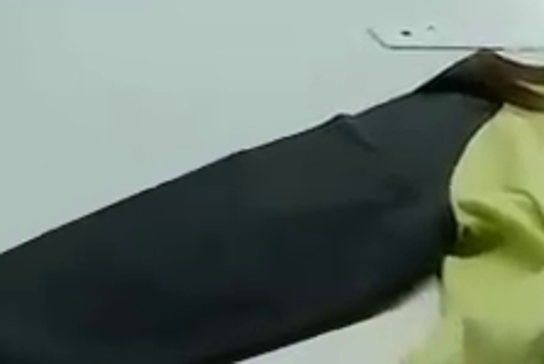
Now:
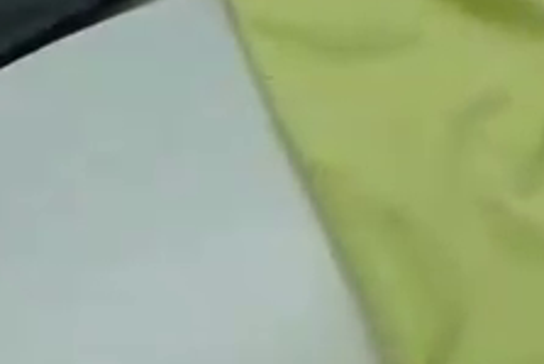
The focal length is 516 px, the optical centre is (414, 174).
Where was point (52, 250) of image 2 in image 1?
out of view
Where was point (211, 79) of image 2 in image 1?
out of view
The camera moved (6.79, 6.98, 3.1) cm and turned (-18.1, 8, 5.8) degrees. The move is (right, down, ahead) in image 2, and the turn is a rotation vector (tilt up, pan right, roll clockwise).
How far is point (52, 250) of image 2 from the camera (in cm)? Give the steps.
Same point in image 1: out of view, so can't triangulate
Depth by eye ≈ 12.9 cm
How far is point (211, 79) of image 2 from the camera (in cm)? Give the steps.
Same point in image 1: out of view, so can't triangulate
Depth by eye ≈ 18.2 cm
